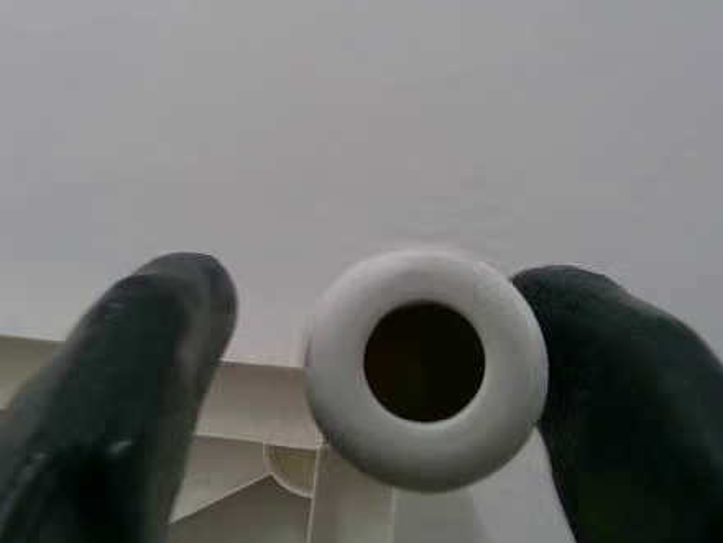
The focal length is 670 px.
### Report the depth value at the spot at (x=524, y=356). No need to be exact. Spell it out.
eight centimetres

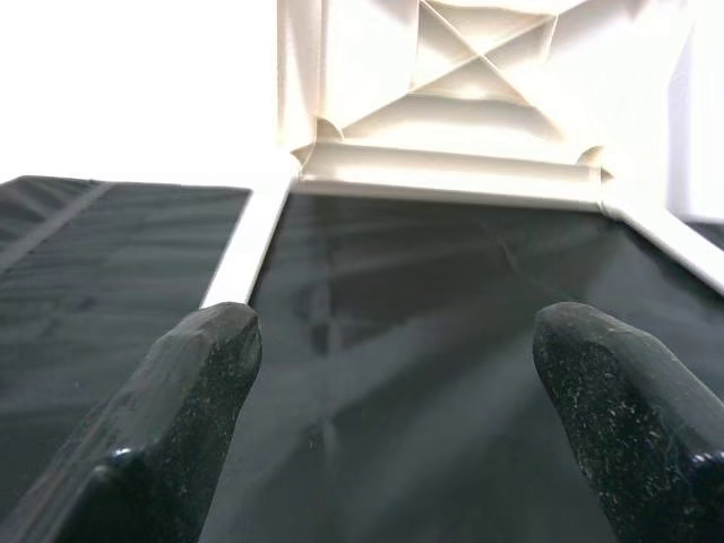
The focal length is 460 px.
### Report the depth value at the spot at (x=609, y=454). No need to be exact. Spell it out.
seven centimetres

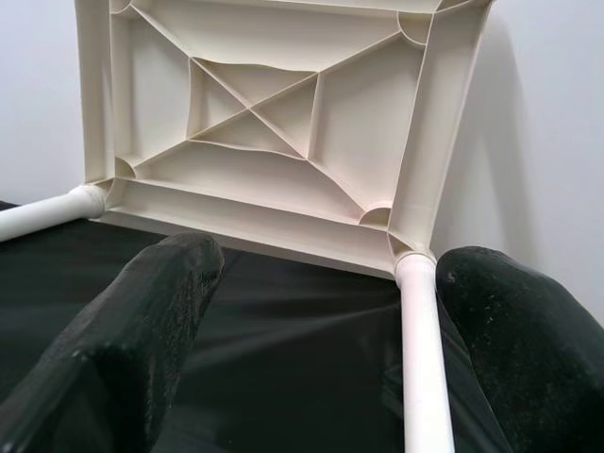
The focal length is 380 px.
### Report the depth value at the spot at (x=267, y=398). No need to be exact. Spell it out.
twenty-five centimetres

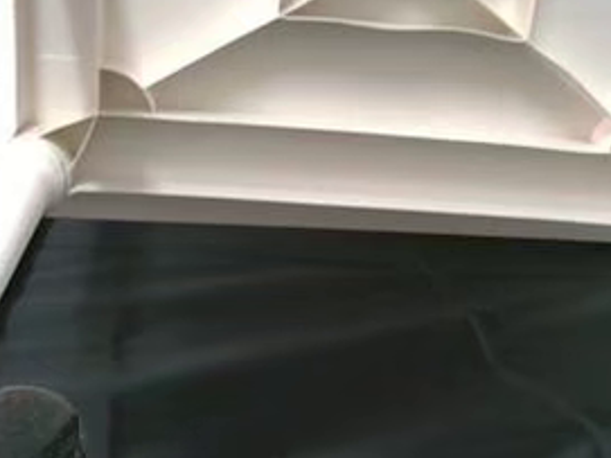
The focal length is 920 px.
### Report the depth value at the spot at (x=246, y=301). No need to be exact. Spell it out.
forty-seven centimetres

